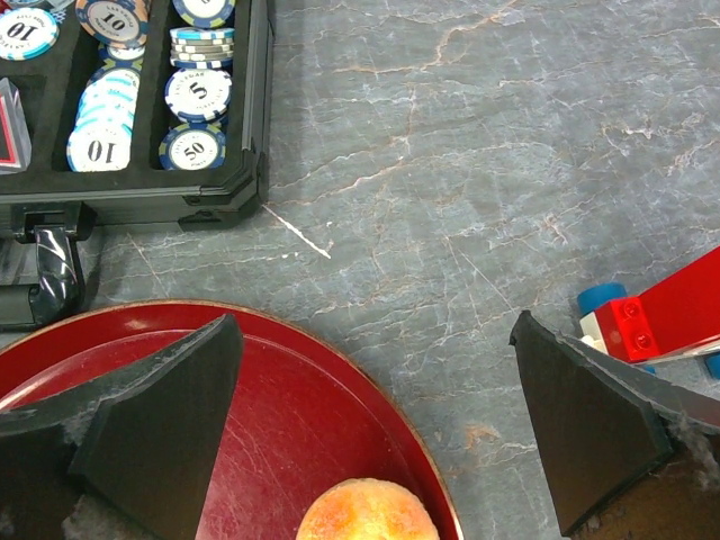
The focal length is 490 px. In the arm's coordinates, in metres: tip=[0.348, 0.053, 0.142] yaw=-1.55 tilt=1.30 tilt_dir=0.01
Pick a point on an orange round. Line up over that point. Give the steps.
Orange round: at (367, 511)
Going straight down, the gripper lands at: (372, 388)
Gap right in the picture ≈ -0.002 m
Gap up in the picture ≈ -0.056 m
Picture right, in the arm's axes = (cos(yaw), sin(yaw)) = (cos(-1.55), sin(-1.55)) = (0.021, -1.000)
Picture up, in the arm's axes = (-sin(yaw), cos(yaw)) = (1.000, 0.021)
Move = gap right × picture right + gap up × picture up = -0.002 × (0.021, -1.000) + (-0.056) × (1.000, 0.021) = (-0.056, 0.001) m
Goal = tip + move = (0.348, 0.053) + (-0.056, 0.001) = (0.292, 0.054) m
Length of the move = √((-0.056)² + 0.001²) = 0.056 m
Lined up before the move (within 0.02 m)? 0.056 ≥ 0.02, so no
